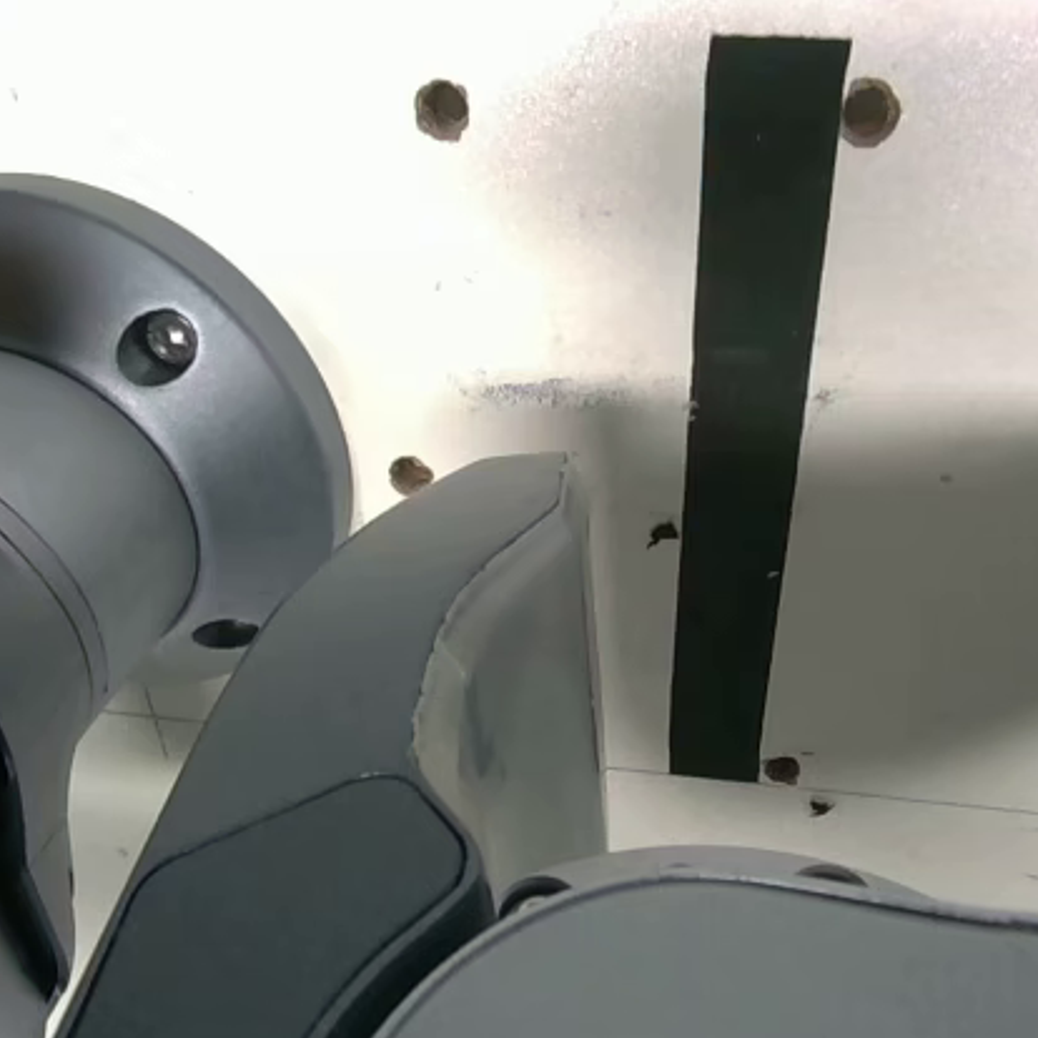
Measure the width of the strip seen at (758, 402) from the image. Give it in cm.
2.0 cm
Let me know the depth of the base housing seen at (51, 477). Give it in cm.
14.7 cm
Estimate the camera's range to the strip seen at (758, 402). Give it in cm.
17.1 cm
